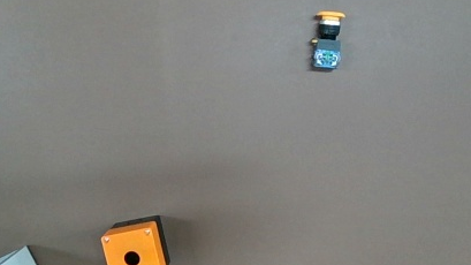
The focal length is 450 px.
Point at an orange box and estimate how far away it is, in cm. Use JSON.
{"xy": [135, 249], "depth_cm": 61.2}
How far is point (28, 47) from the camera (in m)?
0.643
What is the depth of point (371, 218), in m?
0.664
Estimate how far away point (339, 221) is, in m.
0.665
